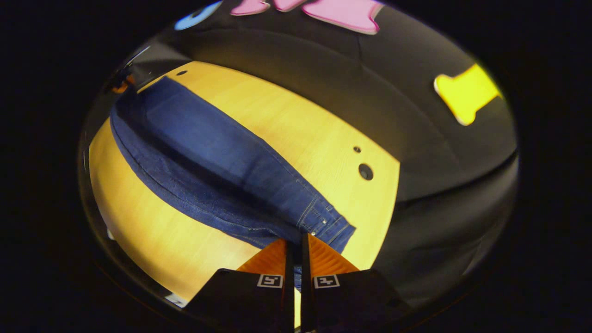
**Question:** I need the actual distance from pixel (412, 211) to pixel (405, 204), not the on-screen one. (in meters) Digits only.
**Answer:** 0.066

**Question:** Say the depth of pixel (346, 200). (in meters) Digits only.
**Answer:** 0.314

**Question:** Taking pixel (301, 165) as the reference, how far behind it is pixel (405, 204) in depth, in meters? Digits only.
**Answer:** 0.219

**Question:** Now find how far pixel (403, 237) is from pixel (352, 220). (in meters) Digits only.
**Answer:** 0.402

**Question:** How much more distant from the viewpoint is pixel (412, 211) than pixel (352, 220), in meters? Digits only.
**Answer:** 0.178

